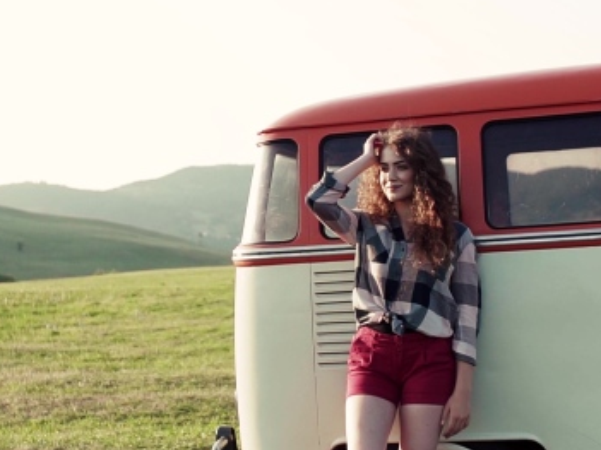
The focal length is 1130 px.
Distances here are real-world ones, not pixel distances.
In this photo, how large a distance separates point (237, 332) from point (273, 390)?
410mm

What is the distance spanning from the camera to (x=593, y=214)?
233 inches

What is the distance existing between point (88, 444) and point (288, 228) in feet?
19.5

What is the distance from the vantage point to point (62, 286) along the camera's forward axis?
38.4 metres

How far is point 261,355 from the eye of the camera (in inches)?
248

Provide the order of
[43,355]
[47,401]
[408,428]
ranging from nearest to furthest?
[408,428], [47,401], [43,355]

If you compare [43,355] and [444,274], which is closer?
[444,274]

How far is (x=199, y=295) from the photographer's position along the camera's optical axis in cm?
3115

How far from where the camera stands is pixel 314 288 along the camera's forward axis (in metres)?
6.21

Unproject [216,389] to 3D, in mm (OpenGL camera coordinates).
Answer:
(-1174, -2300, -15717)

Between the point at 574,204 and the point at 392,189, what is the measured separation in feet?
3.42

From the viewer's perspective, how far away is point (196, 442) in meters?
11.3

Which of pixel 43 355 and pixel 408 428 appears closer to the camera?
pixel 408 428

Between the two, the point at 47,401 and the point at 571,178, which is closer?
the point at 571,178

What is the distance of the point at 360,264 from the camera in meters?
5.66

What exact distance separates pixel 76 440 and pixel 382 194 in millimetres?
6956

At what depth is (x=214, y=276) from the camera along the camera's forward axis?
42023 mm

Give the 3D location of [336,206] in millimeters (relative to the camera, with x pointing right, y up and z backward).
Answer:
(176, 92, -5553)

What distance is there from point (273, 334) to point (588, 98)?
2.11m

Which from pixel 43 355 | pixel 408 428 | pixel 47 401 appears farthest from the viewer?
pixel 43 355

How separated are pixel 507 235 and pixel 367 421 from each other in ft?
4.24

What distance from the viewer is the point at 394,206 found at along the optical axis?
569 cm

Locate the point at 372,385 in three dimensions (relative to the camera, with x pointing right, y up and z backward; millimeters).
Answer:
(346, -775, -5429)
